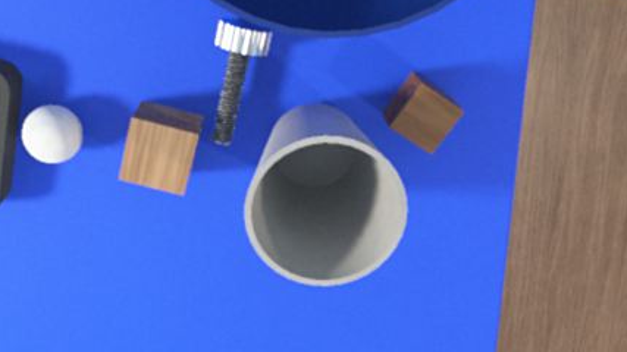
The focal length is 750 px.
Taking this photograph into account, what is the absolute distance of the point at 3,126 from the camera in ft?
1.294

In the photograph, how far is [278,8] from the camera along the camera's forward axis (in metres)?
0.353

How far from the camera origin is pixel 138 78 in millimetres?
413

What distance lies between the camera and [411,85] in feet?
1.330

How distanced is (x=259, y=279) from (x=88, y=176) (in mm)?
119

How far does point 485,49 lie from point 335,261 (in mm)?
148

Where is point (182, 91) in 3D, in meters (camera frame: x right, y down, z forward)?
(-0.073, -0.047, 0.417)

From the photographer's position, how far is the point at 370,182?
394 millimetres

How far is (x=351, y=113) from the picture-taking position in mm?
427

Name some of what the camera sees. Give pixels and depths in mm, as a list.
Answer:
- block [160, 147]: 391 mm
- cup [323, 200]: 422 mm
- bolt [237, 69]: 395 mm
- ball [52, 134]: 390 mm

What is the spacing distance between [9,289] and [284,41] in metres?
0.226

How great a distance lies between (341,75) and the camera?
41.9cm

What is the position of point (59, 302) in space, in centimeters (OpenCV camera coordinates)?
(-15.8, 7.9, 45.9)

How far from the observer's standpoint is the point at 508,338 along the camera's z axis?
4.462 ft

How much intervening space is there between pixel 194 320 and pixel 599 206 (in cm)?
98.1
